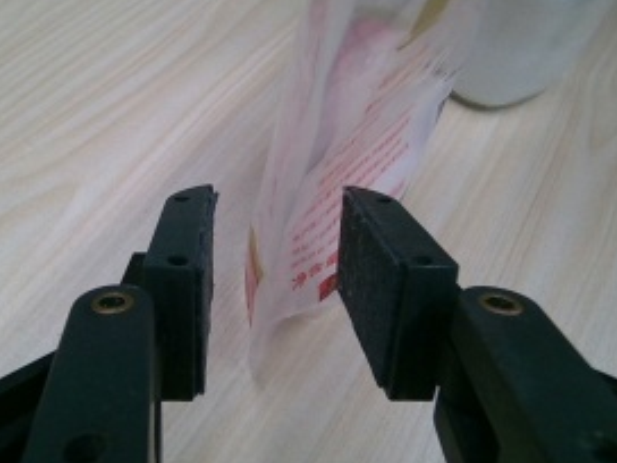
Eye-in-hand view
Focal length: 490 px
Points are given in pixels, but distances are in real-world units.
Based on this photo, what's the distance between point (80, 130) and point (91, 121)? Roughly 0.7 centimeters.
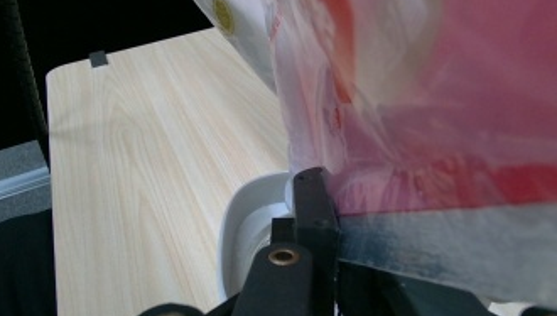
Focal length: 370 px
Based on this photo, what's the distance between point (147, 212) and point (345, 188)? Roughly 23.3 centimeters.
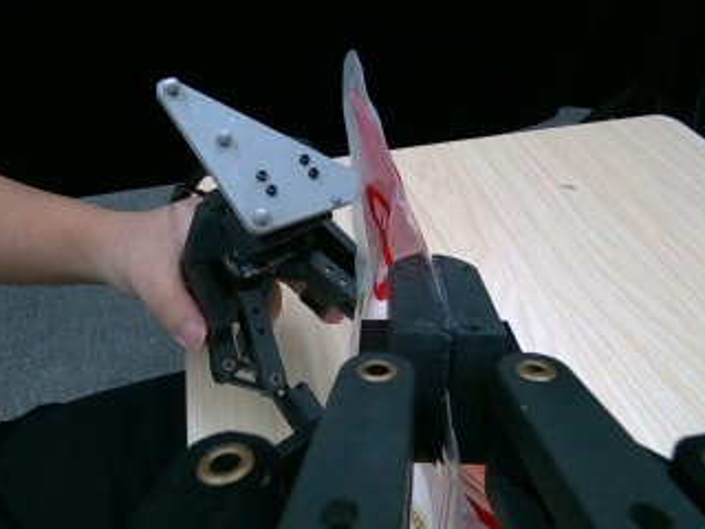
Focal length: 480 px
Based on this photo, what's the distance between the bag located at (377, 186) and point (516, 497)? Roughly 8.4 centimeters.
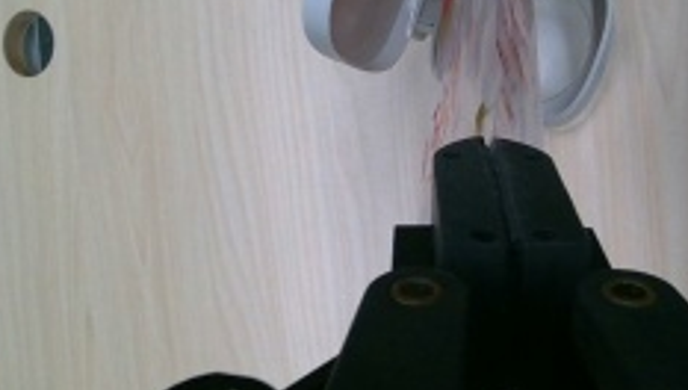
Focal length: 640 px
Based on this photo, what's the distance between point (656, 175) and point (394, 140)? Roughly 16.0 centimeters.
